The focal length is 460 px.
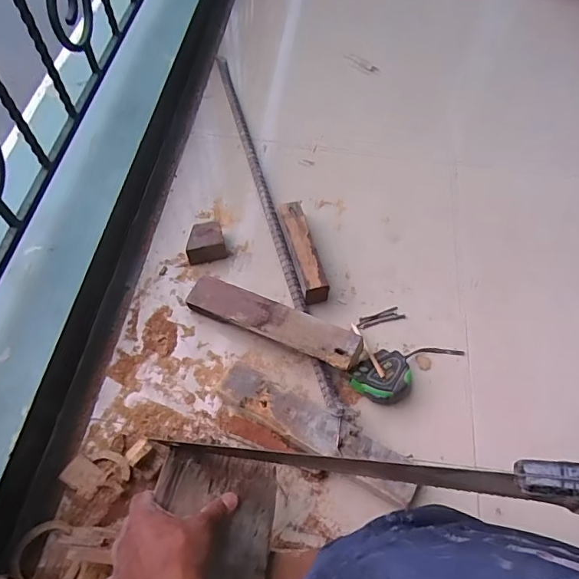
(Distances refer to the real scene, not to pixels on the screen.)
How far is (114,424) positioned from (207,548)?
1.002 ft

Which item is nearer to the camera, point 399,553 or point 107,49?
point 399,553

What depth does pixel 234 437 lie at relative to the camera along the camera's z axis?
64.6cm

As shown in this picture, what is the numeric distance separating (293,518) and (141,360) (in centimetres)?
32.4

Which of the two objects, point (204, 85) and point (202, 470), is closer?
point (202, 470)

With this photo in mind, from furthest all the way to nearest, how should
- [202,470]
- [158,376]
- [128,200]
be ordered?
1. [128,200]
2. [158,376]
3. [202,470]

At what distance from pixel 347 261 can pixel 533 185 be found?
1.591 feet

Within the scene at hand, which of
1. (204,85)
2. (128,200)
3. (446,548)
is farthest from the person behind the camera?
(204,85)

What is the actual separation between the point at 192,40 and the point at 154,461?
2.917 feet

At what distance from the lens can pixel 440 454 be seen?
25.21 inches

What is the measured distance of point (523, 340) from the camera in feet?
2.479

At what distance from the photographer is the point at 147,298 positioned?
76.9cm

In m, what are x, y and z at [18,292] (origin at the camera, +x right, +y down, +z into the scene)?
(-0.394, 0.005, 0.680)

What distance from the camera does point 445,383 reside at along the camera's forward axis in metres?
0.694

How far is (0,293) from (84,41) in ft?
1.470

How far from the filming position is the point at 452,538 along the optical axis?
0.382 m

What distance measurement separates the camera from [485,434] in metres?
0.653

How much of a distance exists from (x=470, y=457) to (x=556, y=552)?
288 mm

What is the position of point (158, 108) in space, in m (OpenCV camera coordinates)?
(-0.265, -0.367, 0.946)

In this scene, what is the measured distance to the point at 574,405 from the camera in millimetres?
678

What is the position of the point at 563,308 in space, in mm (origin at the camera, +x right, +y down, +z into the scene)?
(488, 35, 797)

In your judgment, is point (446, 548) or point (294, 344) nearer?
point (446, 548)

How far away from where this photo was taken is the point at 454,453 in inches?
25.21
